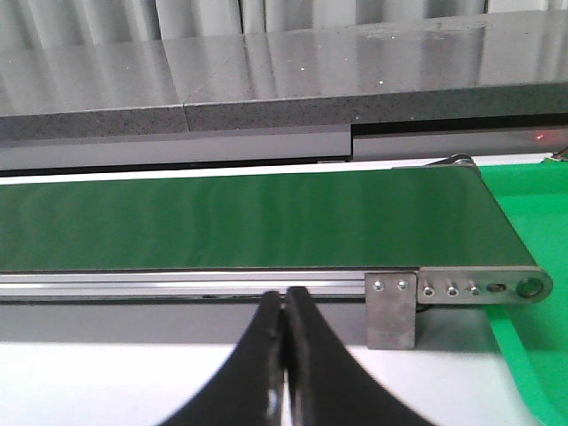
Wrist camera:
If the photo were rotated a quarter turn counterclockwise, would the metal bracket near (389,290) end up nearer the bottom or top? Top
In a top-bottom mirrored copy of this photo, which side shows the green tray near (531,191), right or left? Right
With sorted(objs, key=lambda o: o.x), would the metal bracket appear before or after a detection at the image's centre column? After
